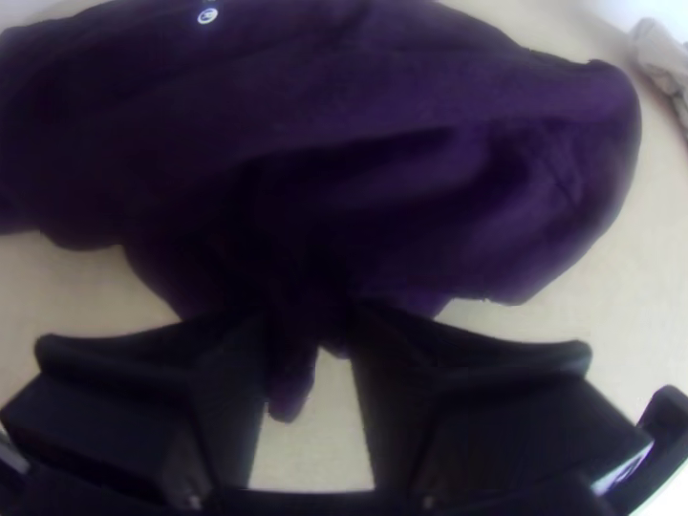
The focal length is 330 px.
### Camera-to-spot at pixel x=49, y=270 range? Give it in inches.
4.8 inches

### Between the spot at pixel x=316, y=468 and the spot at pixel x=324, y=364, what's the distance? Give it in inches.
1.6 inches

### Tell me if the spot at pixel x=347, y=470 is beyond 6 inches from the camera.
No

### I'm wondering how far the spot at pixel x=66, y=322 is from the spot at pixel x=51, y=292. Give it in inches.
0.9 inches

